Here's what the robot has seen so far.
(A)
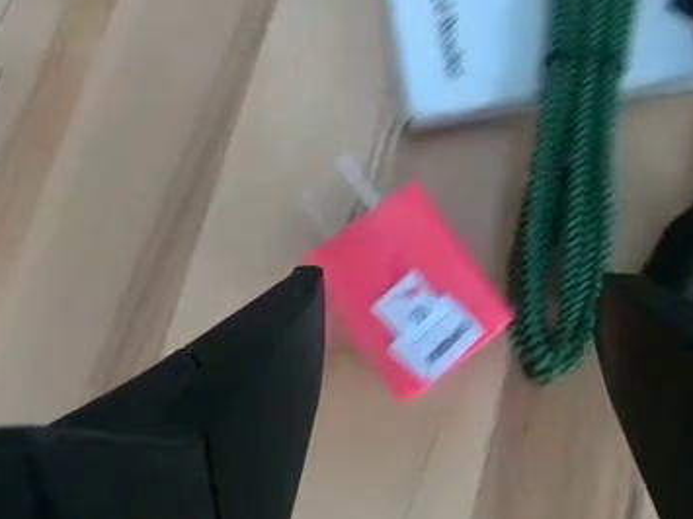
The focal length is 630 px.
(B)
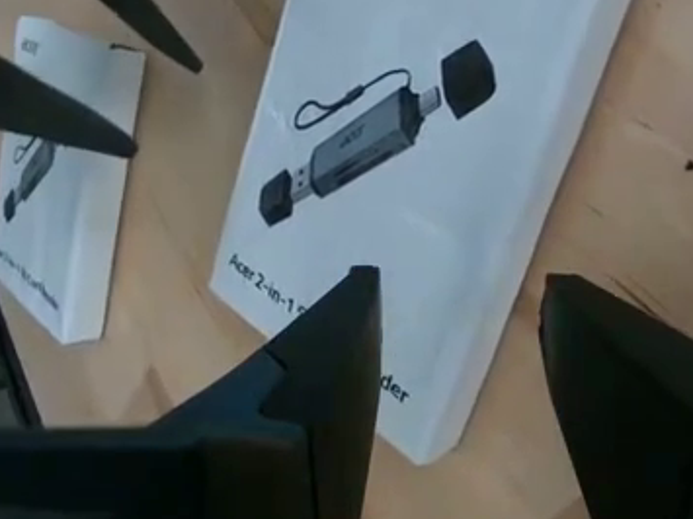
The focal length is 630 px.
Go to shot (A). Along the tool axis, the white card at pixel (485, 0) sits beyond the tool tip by 7.7 cm.
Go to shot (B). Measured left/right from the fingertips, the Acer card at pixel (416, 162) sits 0.9 cm to the left.
